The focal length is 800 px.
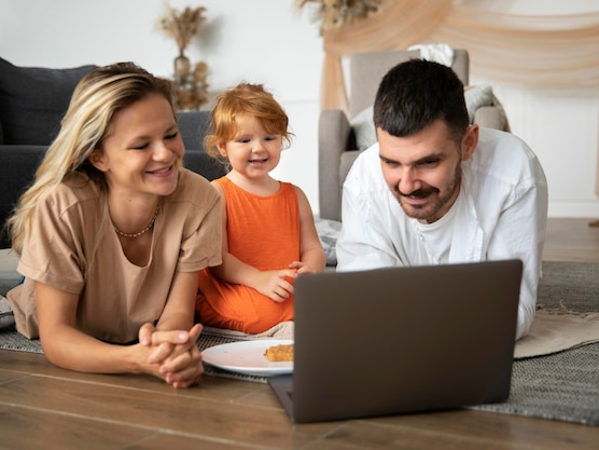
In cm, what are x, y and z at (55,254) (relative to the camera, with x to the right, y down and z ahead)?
(-50, 6, 163)

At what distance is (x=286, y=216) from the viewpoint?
217 centimetres

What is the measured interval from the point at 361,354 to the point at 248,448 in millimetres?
221

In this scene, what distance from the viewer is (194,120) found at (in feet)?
11.9

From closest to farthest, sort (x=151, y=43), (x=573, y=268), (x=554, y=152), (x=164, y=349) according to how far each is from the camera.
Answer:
(x=164, y=349) < (x=573, y=268) < (x=554, y=152) < (x=151, y=43)

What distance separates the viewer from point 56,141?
1.69 metres

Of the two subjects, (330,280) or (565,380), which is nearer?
(330,280)

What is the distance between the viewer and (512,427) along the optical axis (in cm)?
124

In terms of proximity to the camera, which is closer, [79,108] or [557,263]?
[79,108]

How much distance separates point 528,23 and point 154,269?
3.89 meters

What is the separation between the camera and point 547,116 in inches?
205

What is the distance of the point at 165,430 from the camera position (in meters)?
1.24

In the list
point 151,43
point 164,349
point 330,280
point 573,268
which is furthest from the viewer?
point 151,43

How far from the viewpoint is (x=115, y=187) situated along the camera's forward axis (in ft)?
5.67

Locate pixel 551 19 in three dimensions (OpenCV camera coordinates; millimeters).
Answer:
(1548, -1260, 4936)

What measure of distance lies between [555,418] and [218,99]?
1317 mm

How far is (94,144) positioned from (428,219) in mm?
735

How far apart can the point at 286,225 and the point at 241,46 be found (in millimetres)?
4235

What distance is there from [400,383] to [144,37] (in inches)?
226

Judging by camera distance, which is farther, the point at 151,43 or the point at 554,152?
the point at 151,43

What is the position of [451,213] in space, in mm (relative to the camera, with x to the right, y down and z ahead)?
(335, -26, 1759)

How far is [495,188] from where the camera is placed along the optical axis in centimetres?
173

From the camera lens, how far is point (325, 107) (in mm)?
5539
